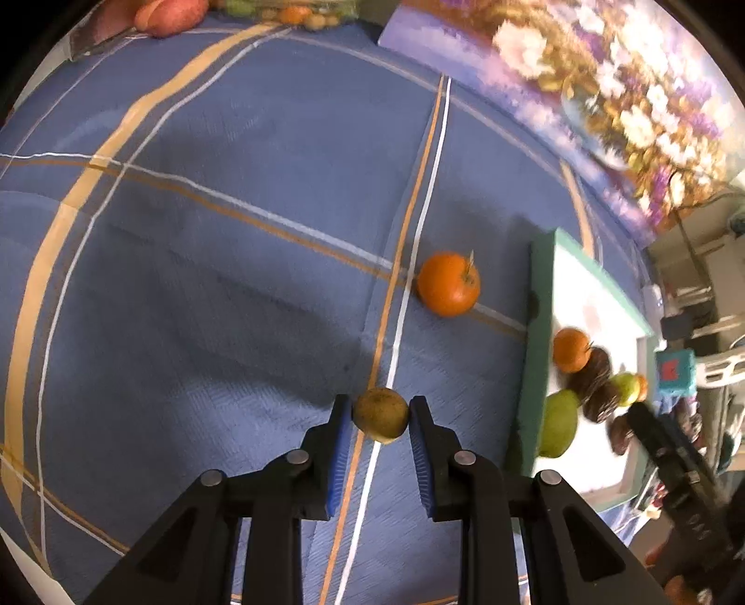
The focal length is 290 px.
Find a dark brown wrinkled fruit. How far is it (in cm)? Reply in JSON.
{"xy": [599, 408], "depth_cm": 19.0}
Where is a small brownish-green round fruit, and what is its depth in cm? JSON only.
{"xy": [381, 410], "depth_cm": 10.2}
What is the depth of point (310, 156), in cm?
15.3
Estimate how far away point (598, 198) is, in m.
0.325
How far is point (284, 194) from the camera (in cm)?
14.3
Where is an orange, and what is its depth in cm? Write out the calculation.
Pixel: (448, 282)
Opposite edges: (448, 252), (448, 316)
Size in pixels = 316 - 252 = 64 px
Actual size ≈ 3.4 cm
Depth = focal length · actual size / size in pixels = 290 · 3.4 / 64 = 15.4 cm
